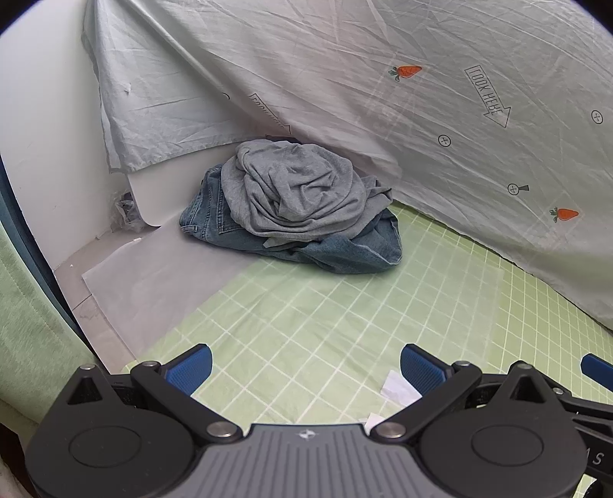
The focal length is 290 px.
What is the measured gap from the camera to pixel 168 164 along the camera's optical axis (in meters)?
0.49

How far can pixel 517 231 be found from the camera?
53.3 cm

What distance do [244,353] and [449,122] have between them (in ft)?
1.99

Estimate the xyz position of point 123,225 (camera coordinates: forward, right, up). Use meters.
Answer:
(0.509, -0.384, 0.113)

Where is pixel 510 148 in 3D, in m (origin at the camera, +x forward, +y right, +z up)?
(0.448, 0.437, 0.279)

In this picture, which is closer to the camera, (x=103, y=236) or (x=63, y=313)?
(x=63, y=313)

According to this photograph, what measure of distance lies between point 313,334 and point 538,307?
50.0 centimetres

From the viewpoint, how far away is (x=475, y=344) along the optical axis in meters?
0.40

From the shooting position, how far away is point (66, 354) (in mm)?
270

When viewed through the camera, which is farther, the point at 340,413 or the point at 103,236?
the point at 103,236

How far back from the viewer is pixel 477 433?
0.169ft

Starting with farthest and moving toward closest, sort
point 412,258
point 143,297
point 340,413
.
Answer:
point 412,258
point 143,297
point 340,413

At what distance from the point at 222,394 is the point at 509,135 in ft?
2.30

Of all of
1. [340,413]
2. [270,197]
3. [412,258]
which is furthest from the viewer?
[412,258]

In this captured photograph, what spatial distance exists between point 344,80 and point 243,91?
22.3cm

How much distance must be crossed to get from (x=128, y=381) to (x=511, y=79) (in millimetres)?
699

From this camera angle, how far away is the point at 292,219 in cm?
45.4

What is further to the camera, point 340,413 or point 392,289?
point 392,289

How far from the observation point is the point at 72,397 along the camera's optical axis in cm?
6.1

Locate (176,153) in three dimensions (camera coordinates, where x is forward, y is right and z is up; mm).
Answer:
(488, -257, 248)

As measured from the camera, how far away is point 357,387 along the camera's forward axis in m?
0.34

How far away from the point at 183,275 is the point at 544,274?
798mm

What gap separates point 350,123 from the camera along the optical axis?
579 mm
